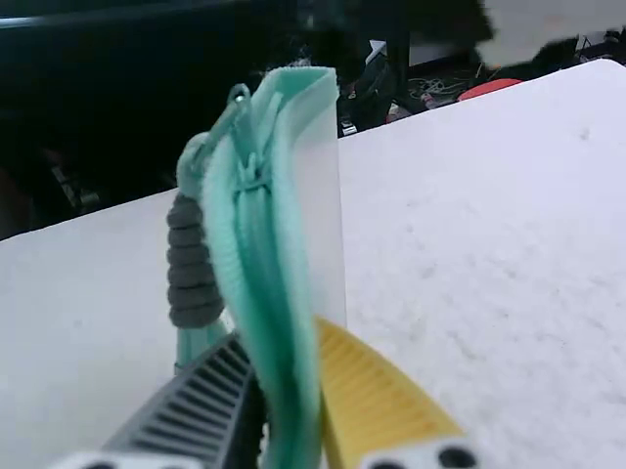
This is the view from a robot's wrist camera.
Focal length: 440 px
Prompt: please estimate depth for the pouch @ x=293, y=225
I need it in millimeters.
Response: 116 millimeters

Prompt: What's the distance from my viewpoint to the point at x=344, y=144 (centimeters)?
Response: 54.9 centimeters

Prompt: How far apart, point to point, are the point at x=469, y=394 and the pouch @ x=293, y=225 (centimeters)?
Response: 21.9 centimeters

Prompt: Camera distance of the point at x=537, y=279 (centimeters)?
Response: 34.7 centimeters

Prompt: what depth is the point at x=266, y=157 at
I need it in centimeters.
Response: 12.4 centimeters

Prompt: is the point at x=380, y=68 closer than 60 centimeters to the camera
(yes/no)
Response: no

